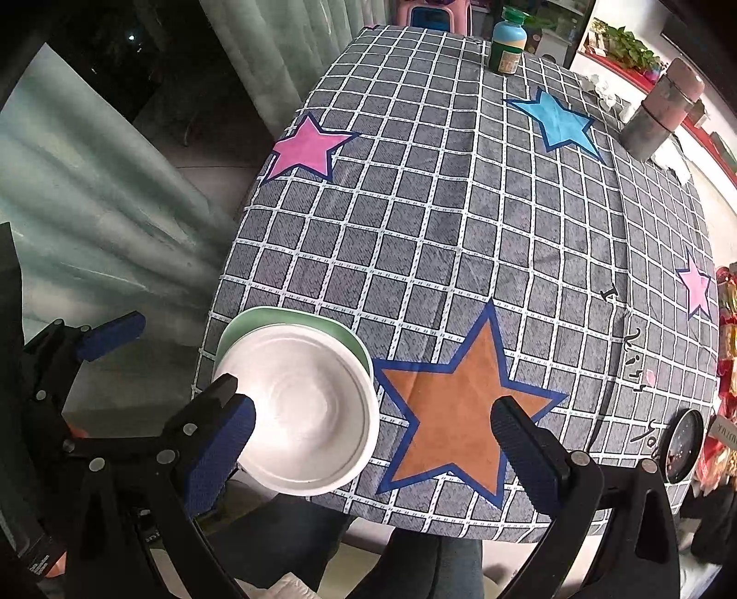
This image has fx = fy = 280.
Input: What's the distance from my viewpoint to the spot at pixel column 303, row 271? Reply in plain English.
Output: Maybe 322 millimetres.
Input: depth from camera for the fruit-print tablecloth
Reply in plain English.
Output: This image doesn't seem to have a fruit-print tablecloth in it.
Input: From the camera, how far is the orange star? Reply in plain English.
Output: It's 284 millimetres away.
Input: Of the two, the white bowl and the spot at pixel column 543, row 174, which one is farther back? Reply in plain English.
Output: I'd go with the spot at pixel column 543, row 174.
